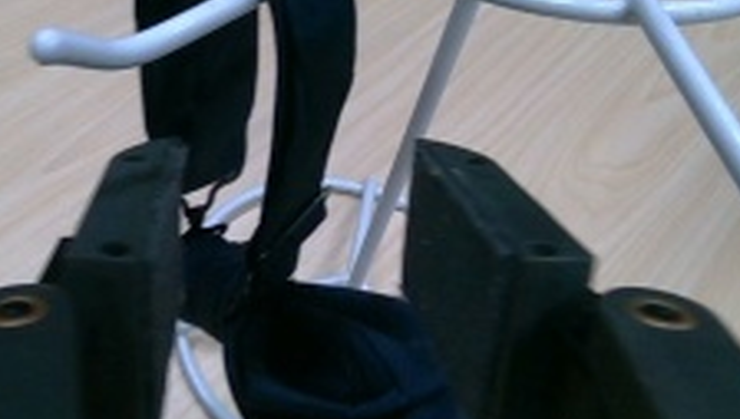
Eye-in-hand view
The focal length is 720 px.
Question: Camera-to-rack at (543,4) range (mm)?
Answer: 103

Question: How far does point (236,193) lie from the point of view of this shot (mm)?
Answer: 320

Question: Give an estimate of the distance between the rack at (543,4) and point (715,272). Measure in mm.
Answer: 298

